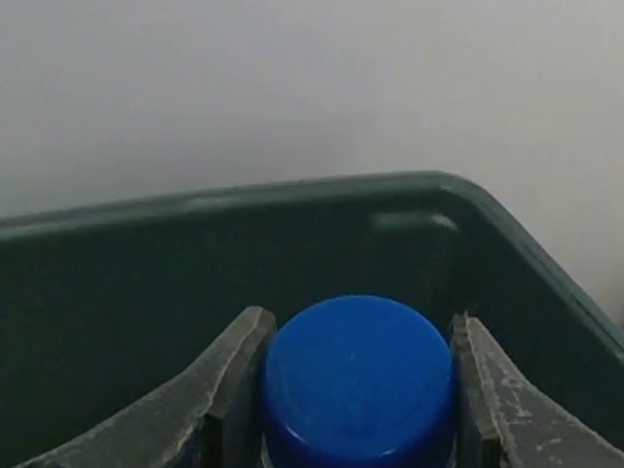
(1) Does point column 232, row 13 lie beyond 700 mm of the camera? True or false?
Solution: False
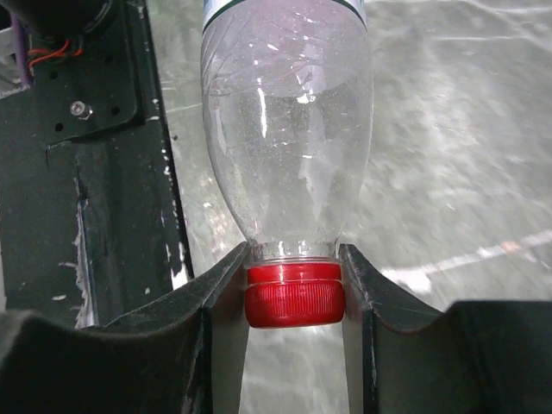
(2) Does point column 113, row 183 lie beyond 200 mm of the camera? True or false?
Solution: True
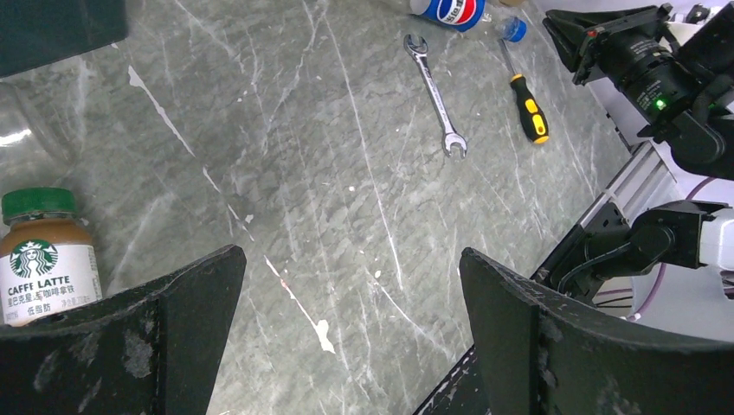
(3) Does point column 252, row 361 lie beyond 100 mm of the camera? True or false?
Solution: True
